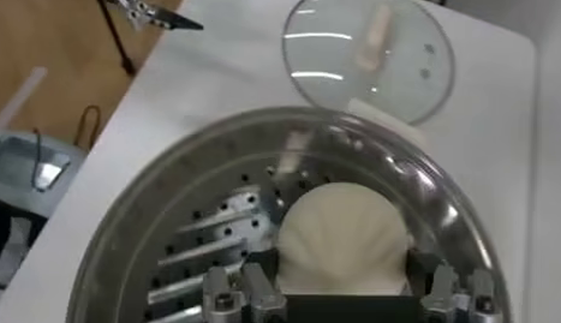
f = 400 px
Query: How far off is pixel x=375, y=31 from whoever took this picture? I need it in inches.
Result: Around 22.6 in
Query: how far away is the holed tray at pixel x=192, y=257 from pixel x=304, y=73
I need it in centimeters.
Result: Around 35.9 cm
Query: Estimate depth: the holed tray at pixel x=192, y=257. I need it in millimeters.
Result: Around 339 mm
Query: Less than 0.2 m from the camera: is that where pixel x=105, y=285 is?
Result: No
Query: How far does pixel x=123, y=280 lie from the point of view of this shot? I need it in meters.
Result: Around 0.321 m
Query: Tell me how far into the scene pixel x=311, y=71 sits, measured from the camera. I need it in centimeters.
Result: Around 61.0 cm
